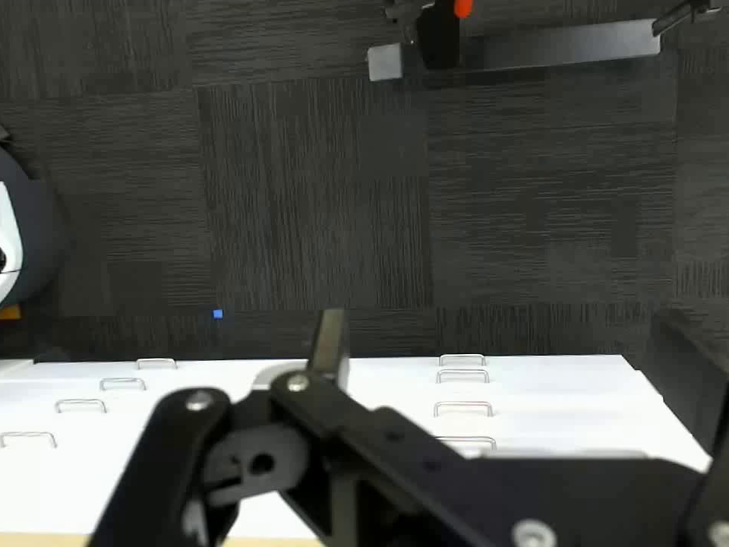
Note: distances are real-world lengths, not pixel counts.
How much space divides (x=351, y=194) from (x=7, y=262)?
90.2 centimetres

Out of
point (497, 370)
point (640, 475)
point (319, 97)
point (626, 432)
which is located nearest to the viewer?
point (640, 475)

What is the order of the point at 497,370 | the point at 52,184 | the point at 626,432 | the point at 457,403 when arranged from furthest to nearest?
1. the point at 52,184
2. the point at 497,370
3. the point at 457,403
4. the point at 626,432

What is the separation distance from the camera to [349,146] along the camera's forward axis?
147.8 cm

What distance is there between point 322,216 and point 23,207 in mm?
790

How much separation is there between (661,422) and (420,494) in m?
1.057

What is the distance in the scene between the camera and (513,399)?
1111mm

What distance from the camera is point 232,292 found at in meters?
1.610

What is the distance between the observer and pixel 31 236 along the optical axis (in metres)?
1.552

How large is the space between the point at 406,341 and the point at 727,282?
2.781ft

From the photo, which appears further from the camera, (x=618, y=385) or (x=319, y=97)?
(x=319, y=97)

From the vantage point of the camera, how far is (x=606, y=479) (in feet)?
0.293

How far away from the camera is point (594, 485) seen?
0.288ft

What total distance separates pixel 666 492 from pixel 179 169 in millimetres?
1617

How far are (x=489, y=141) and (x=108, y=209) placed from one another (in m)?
1.078

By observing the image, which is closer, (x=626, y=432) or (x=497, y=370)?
(x=626, y=432)

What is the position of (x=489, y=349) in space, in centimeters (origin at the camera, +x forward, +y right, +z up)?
(151.5, 34.5, -21.0)

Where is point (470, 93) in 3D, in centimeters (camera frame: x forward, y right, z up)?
(140.6, 27.0, 45.7)

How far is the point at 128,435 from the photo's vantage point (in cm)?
107.1

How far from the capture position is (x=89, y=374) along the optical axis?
57.79 inches

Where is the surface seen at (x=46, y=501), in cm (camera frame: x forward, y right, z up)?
(84.9, -46.7, -33.6)

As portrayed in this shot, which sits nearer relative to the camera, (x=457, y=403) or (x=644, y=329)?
(x=457, y=403)

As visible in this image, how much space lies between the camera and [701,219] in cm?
137.1
